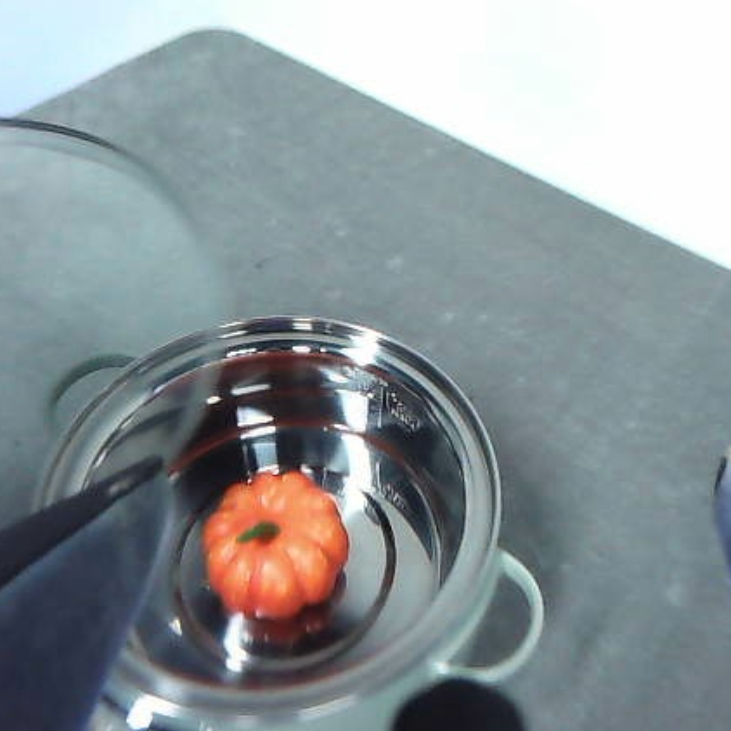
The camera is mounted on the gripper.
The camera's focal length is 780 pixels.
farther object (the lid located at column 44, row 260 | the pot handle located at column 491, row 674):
The lid
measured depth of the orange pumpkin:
423 millimetres
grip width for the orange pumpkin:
76 millimetres
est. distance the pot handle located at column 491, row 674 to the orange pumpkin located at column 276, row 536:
135 millimetres
